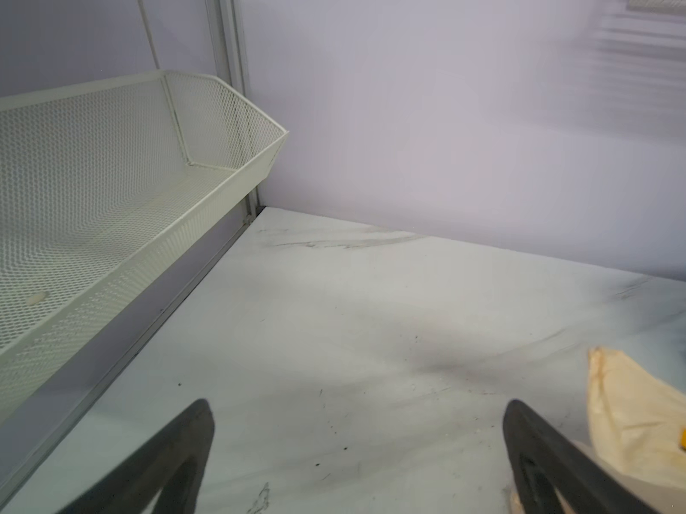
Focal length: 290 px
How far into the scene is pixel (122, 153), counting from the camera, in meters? 0.280 meters or so.
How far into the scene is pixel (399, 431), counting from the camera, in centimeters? It's roughly 27.4 centimeters from the lens.
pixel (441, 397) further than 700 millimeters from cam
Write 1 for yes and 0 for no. 0
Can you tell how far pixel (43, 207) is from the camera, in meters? Estimated at 0.226 meters.
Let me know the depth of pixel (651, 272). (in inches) About 18.7 inches.
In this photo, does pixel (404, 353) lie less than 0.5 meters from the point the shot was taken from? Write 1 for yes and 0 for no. 1
